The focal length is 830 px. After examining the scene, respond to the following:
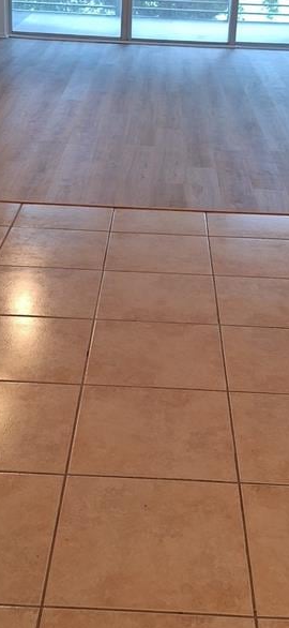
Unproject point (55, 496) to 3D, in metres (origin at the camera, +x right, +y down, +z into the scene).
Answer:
(-0.20, 0.41, 1.94)

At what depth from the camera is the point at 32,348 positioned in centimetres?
253

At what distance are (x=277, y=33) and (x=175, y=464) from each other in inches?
256

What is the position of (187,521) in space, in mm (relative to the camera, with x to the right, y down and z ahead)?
(95, 450, 1891)

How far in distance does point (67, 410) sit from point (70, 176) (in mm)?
2007

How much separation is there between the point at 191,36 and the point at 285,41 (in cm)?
90

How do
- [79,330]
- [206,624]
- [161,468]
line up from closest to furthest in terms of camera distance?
[206,624]
[161,468]
[79,330]

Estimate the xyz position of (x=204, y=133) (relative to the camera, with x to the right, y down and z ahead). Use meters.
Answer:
(0.36, -1.07, 4.83)

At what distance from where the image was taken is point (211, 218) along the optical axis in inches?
142

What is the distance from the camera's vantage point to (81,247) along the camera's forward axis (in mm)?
3236

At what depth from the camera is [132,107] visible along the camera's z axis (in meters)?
5.32

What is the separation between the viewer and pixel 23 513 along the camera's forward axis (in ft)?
6.20

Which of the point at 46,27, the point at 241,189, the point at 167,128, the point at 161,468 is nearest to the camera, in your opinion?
the point at 161,468

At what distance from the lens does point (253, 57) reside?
725 cm

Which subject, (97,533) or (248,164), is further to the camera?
(248,164)

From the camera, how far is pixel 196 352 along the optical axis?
2.56 m

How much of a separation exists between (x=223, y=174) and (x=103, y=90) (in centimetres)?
192

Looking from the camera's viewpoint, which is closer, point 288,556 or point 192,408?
point 288,556

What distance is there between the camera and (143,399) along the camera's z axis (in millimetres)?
2311

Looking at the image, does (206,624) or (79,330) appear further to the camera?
(79,330)

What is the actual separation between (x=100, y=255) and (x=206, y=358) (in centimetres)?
81

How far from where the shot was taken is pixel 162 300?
2.86 metres

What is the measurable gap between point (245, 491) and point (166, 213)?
1833 mm
